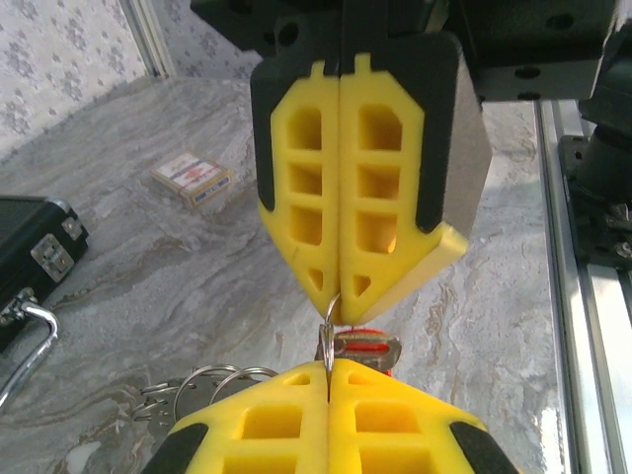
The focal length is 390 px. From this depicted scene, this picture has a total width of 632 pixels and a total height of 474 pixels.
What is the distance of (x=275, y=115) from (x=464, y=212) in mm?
53

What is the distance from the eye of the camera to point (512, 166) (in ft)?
1.418

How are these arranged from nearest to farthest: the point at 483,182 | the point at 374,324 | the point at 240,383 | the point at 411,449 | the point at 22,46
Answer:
1. the point at 411,449
2. the point at 483,182
3. the point at 240,383
4. the point at 374,324
5. the point at 22,46

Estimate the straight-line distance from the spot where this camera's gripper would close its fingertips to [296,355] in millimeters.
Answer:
207

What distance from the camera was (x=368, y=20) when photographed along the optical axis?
0.080m

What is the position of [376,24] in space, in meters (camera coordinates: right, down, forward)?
(0.012, -0.044, 0.079)

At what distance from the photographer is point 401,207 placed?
8.5 cm

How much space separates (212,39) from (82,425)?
2.343 ft

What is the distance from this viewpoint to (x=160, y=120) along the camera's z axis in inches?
23.76

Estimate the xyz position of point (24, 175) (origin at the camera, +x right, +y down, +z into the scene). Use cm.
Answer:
(-40.6, -8.5, 52.5)

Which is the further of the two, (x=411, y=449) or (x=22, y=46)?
(x=22, y=46)

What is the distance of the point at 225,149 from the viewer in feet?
1.708

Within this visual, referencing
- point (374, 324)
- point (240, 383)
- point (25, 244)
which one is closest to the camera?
point (240, 383)

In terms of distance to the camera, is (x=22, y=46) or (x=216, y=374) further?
(x=22, y=46)

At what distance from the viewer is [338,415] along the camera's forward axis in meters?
0.066

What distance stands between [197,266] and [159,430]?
5.90 inches

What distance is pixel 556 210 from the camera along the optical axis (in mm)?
376

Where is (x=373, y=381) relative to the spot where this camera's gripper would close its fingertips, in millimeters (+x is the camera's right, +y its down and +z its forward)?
(9, -6, -15)

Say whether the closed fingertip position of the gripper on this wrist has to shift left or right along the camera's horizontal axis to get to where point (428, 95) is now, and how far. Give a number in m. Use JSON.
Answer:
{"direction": "right", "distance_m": 0.020}

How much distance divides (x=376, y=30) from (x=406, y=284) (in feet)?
0.187

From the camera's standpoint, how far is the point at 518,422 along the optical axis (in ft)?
0.795

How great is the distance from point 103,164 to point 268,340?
1.253 feet

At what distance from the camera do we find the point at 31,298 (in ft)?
1.064

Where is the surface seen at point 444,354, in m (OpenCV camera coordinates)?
(0.090, 0.085, 0.281)

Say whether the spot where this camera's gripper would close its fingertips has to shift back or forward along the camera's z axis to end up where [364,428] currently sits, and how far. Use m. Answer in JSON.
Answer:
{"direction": "back", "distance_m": 0.021}

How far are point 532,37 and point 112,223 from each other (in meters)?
0.440

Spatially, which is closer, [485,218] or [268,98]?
[268,98]
